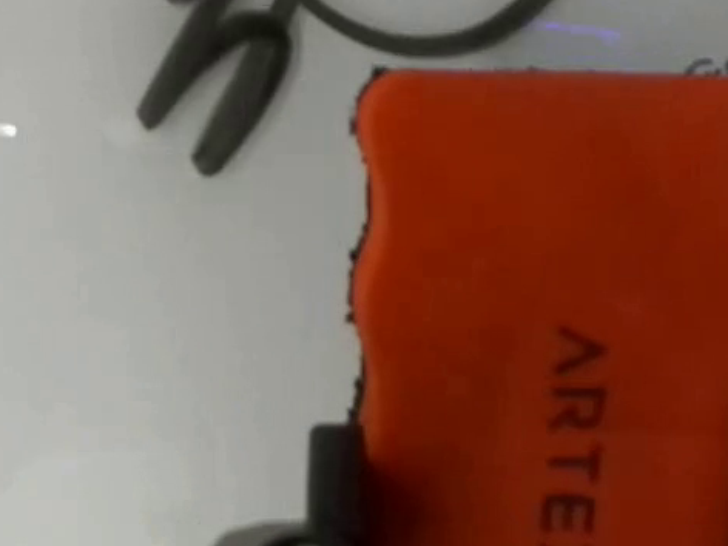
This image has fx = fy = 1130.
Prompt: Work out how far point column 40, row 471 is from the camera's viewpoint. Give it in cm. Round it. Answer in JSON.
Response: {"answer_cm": 20}

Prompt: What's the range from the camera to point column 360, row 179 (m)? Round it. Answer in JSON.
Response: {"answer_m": 0.20}

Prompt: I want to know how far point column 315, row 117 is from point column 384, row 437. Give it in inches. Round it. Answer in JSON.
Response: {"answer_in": 3}

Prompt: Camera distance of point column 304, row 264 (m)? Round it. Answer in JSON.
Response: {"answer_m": 0.20}

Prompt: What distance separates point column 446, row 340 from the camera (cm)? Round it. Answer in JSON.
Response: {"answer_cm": 14}

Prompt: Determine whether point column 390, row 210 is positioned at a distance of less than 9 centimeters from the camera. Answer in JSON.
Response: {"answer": false}

